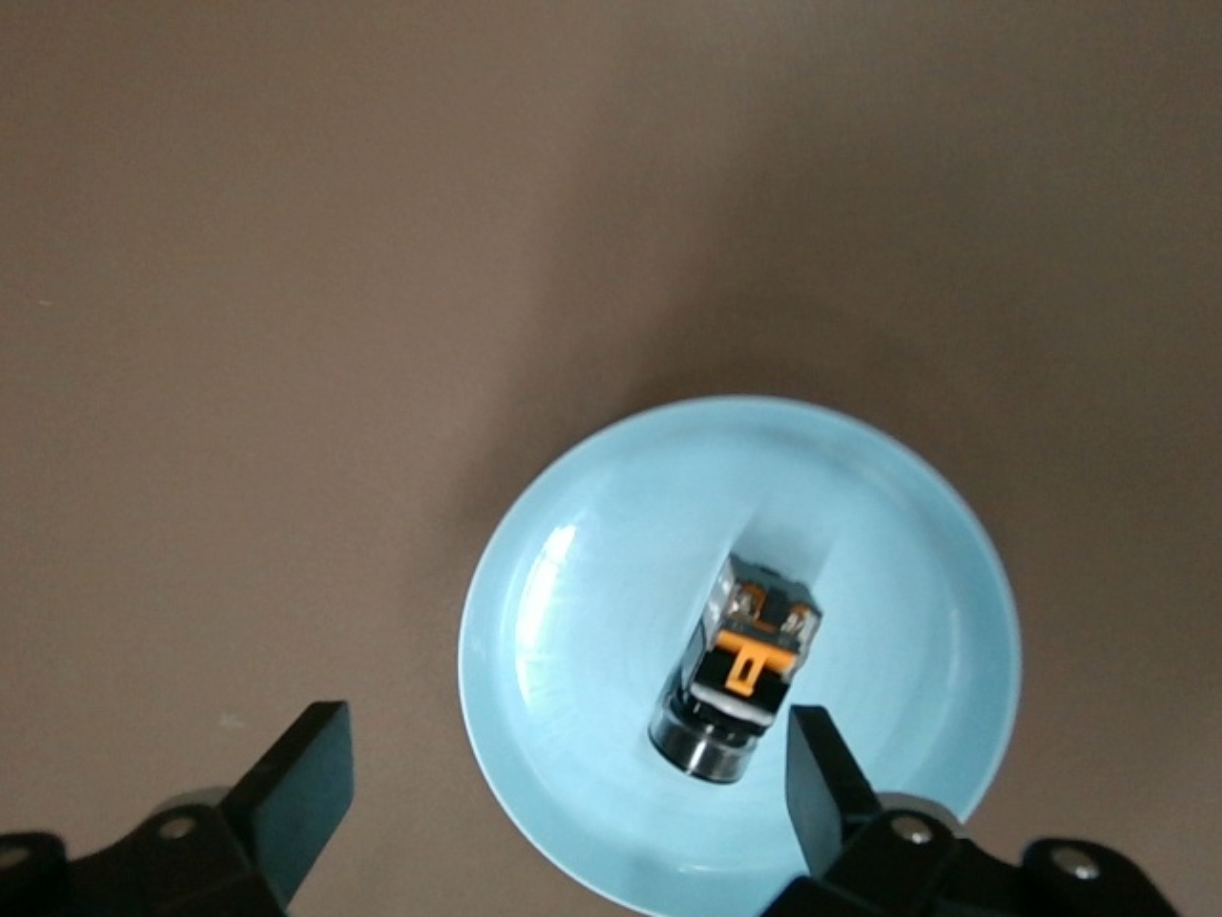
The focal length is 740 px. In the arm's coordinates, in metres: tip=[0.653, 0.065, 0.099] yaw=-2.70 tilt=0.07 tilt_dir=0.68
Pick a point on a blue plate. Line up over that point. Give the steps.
Blue plate: pixel (600, 564)
Where the gripper would land: (607, 616)
Gap right in the image ~ -0.001 m
Gap up in the image ~ 0.018 m
Image right, in the arm's axes = (cos(yaw), sin(yaw)) = (cos(-2.70), sin(-2.70)) = (-0.904, -0.427)
Image up, in the arm's axes = (-sin(yaw), cos(yaw)) = (0.427, -0.904)
Move = gap right * image right + gap up * image up = -0.001 * (-0.904, -0.427) + 0.018 * (0.427, -0.904) = (0.009, -0.016) m
Goal = tip + move = (0.653, 0.065) + (0.009, -0.016) = (0.662, 0.049) m
Distance to move = sqrt(0.009**2 + (-0.016)**2) = 0.018 m
Lined up before the move (within 0.02 m)? 0.018 < 0.02, so yes
